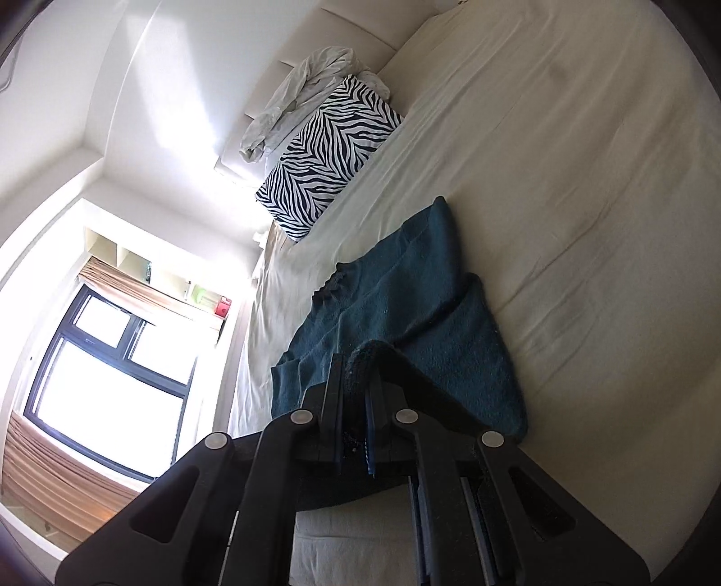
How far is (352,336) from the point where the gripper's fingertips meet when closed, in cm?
30.0

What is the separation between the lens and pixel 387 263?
455mm

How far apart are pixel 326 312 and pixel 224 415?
4.299ft

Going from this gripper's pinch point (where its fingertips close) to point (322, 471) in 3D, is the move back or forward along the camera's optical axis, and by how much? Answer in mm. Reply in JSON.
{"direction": "back", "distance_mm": 64}

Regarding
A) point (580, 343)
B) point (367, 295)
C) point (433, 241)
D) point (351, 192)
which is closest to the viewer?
point (580, 343)

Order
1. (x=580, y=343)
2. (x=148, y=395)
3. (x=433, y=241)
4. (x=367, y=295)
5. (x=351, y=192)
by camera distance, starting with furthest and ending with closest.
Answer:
(x=148, y=395) > (x=351, y=192) > (x=367, y=295) > (x=433, y=241) > (x=580, y=343)

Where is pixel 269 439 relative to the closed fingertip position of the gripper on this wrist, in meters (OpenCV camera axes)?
(-0.024, 0.004, -0.064)

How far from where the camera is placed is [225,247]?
234.1 centimetres

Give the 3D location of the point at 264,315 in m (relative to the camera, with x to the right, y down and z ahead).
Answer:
(-0.319, 0.092, 0.965)

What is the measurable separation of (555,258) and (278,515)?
27.5 centimetres

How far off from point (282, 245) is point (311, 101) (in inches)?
24.87

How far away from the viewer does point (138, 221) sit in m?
1.89

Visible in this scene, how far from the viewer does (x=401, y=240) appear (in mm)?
444

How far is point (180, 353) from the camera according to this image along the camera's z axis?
2372mm

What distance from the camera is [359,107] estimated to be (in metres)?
0.75

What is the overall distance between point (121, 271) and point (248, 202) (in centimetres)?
149.5

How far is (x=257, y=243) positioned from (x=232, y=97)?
1309 mm

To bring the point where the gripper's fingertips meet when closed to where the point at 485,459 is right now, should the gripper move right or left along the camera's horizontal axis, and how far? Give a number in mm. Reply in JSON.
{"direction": "right", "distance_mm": 33}

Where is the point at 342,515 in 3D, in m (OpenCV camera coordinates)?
(-0.014, 0.305, 0.284)

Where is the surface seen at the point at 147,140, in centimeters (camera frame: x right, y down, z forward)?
(-175.3, -127.1, 162.5)

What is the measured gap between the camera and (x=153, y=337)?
88.50 inches

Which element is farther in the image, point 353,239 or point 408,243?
point 353,239

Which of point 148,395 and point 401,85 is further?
point 148,395

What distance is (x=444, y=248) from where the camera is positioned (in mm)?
326

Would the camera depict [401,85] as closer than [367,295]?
No

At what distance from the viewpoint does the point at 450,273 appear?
0.30 meters

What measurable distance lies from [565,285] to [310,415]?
231mm
